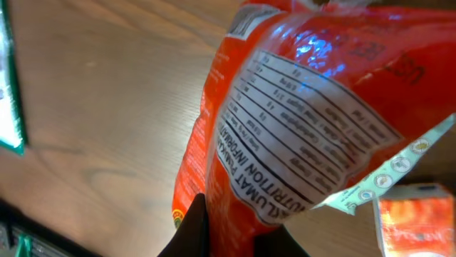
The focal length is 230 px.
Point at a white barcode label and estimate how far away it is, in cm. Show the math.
Pixel: (303, 133)
Opposite edges: (234, 192), (339, 83)
Span in pixels = √((339 - 234)² + (192 - 83)²) = 151 px
Real span ≈ 3.8 cm
Distance = focal length × real span / span in pixels = 230 × 3.8 / 151 = 5.8 cm
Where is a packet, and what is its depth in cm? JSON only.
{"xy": [11, 125], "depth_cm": 32.7}
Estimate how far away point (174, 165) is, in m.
0.280
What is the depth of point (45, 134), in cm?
33.4
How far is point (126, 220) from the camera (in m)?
0.343
